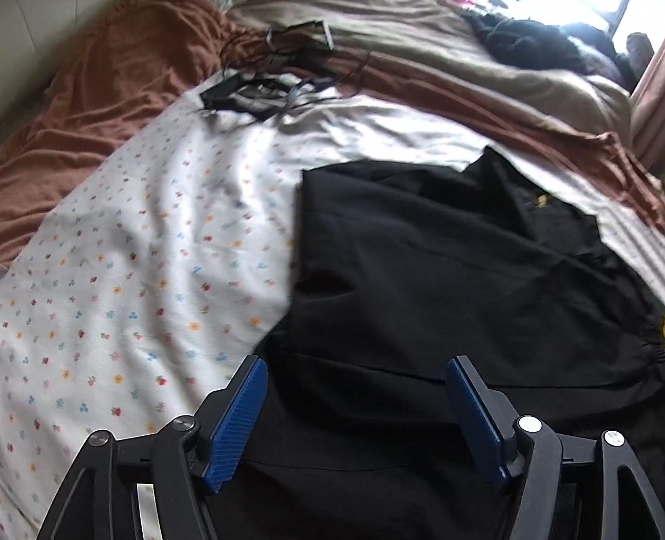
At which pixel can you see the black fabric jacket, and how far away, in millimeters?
(454, 280), 256 millimeters

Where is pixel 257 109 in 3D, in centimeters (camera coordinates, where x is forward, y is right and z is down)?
(38.2, -10.4, -21.8)

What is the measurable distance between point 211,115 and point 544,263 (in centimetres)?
45.8

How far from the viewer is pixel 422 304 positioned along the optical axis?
0.232m

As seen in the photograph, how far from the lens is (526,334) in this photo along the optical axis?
0.772ft

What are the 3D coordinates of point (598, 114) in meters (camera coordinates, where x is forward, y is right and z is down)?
(0.553, 0.719, -0.441)

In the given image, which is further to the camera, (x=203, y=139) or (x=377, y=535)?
(x=203, y=139)

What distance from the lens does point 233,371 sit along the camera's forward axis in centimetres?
19.9

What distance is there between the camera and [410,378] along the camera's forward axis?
0.199 meters

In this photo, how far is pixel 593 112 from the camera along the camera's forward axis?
54.9cm

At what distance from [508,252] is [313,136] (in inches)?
10.71

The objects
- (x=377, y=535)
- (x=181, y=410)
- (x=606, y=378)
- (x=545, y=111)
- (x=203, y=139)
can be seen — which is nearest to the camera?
(x=377, y=535)

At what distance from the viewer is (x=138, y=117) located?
37.4 centimetres

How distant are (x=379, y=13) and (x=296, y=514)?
1.064 metres

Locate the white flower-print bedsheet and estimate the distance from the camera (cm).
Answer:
(147, 254), 23.8 cm

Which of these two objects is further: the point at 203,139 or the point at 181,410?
the point at 203,139

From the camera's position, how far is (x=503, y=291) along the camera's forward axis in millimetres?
258

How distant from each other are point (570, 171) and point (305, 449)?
62.3cm

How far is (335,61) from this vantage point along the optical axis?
504 millimetres
